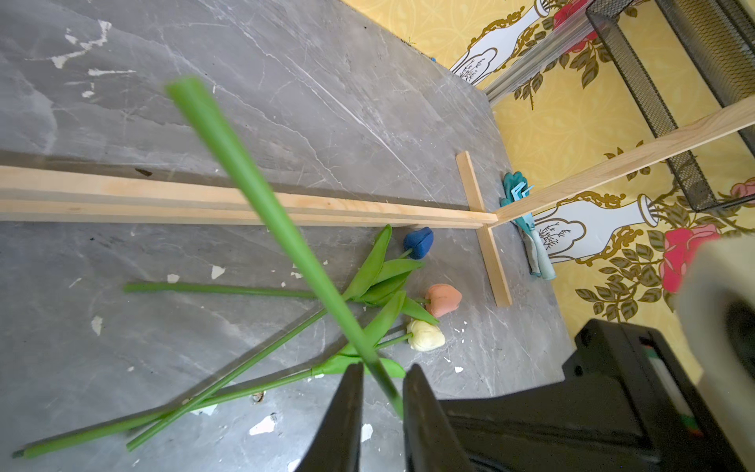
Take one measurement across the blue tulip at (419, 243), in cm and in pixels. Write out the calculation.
Physical size ≈ 3.9 cm
Edges: (404, 249), (433, 239)
Apparent size = √((433 − 404)² + (249 − 239)²) = 31 px
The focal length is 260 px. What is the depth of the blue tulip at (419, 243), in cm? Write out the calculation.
Depth = focal length × physical size / apparent size = 260 × 3.9 / 31 = 32.7 cm
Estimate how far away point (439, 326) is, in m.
0.349
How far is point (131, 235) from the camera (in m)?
0.189
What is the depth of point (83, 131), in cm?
19.0
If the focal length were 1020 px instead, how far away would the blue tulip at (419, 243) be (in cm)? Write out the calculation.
Depth = focal length × physical size / apparent size = 1020 × 3.9 / 31 = 128.3 cm
